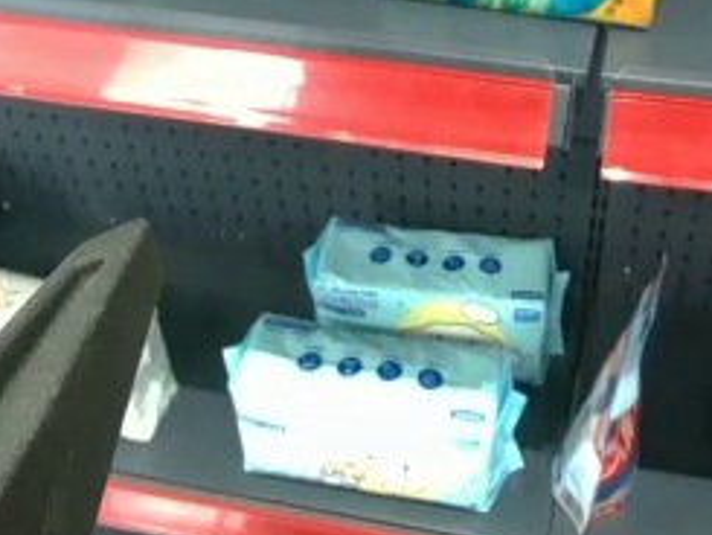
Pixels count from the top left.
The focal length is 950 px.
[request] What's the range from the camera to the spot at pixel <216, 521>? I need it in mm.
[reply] Approximately 751 mm.
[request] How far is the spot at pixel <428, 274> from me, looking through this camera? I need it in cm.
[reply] Around 77.4 cm.
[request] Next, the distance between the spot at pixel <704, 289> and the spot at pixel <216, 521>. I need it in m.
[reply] Approximately 0.439 m.
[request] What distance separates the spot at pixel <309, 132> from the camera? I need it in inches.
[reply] Depth: 18.1 in.
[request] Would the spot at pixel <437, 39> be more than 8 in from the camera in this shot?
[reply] yes
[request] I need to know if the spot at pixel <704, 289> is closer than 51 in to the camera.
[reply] yes
